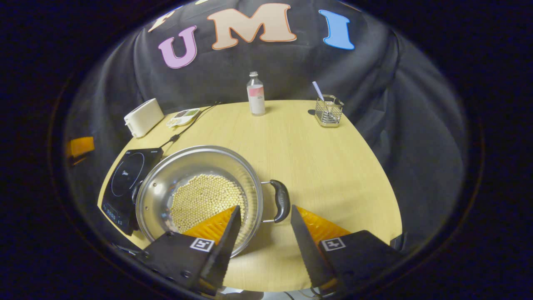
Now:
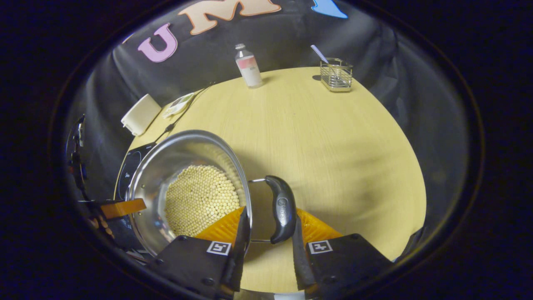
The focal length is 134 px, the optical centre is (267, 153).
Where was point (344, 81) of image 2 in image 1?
[334, 117]
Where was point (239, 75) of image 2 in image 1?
[245, 100]
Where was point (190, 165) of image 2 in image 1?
[202, 173]
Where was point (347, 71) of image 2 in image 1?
[338, 109]
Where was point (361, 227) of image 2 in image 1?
hidden
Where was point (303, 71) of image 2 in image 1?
[301, 104]
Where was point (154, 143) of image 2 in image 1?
[160, 149]
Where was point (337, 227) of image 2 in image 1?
hidden
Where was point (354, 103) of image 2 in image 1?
[340, 138]
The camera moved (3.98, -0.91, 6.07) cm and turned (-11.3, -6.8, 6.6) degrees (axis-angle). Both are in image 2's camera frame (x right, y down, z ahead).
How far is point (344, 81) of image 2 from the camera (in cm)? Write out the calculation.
Same point in image 1: (334, 117)
Lens distortion: too large to triangulate
Depth ≈ 28.5 cm
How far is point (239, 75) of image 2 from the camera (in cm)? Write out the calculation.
Same point in image 1: (245, 100)
Lens distortion: too large to triangulate
Depth ≈ 52.7 cm
